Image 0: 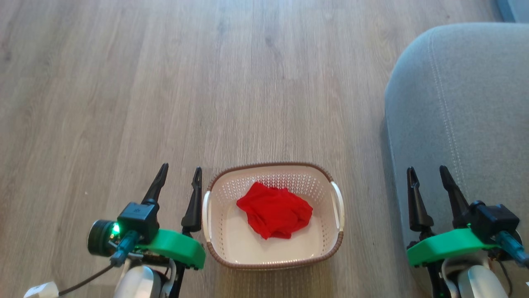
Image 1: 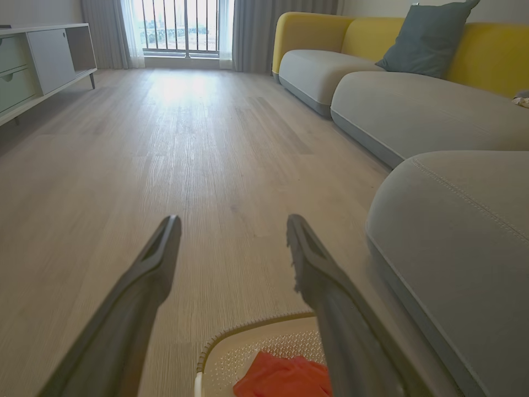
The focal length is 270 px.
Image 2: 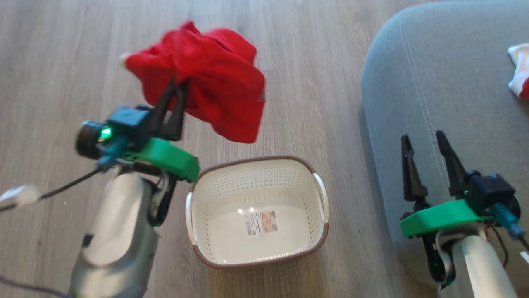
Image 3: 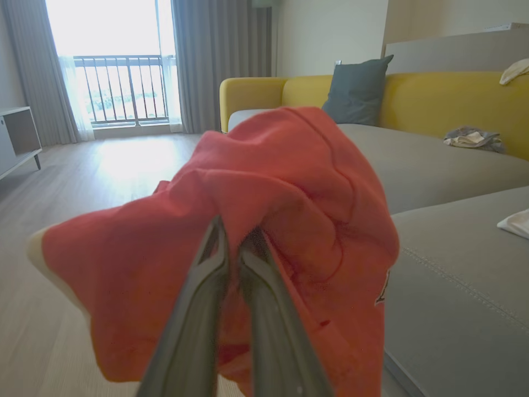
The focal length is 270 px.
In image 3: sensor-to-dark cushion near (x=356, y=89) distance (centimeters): 173.8
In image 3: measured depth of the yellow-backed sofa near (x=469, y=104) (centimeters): 127.9
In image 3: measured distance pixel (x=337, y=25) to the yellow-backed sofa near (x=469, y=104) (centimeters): 160.3
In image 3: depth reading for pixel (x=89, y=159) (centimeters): 227.0
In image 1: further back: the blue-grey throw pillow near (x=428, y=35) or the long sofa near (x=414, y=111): blue-grey throw pillow
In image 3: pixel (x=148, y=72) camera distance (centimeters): 318.3
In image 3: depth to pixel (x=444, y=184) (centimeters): 88.9
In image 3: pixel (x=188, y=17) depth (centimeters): 300.5
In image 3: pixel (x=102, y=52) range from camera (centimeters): 290.3
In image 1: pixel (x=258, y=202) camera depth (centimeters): 99.5
